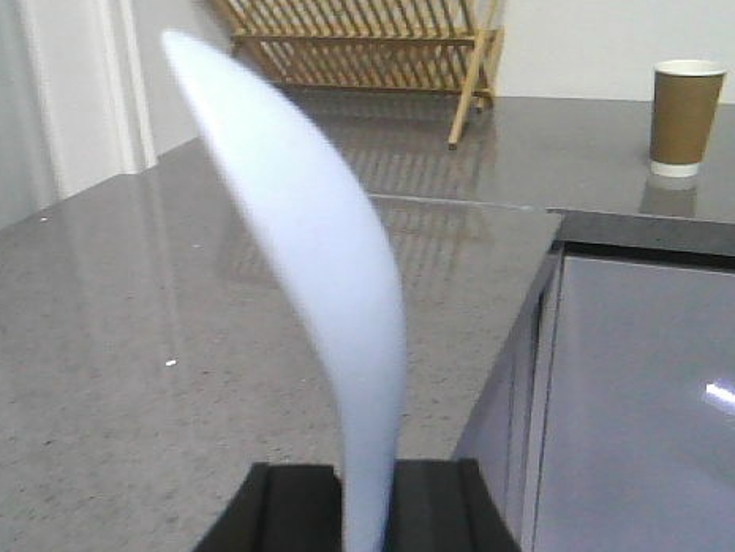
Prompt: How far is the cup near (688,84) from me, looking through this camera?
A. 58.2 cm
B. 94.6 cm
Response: B

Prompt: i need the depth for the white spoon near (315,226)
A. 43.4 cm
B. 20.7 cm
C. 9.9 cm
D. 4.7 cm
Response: C

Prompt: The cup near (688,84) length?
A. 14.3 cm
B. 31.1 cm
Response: A

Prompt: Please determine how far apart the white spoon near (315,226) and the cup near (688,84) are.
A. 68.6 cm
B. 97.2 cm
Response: B

